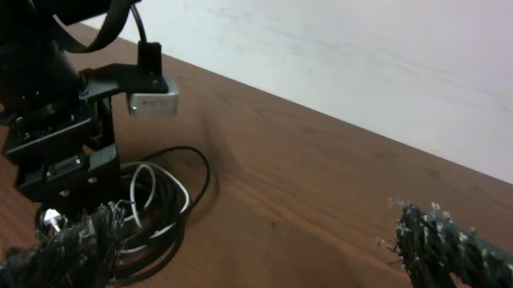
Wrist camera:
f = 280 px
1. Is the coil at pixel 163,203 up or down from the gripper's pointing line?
Shift down.
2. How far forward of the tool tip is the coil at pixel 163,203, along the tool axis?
0.166 m more.
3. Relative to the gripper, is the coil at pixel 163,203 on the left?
Yes.
